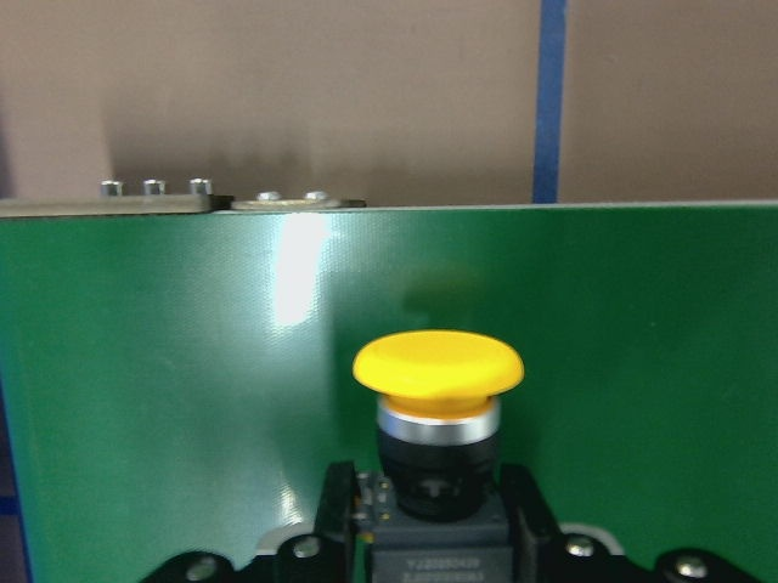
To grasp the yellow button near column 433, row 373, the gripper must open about 0.042m.
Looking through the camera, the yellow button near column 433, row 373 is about 0.132m away.
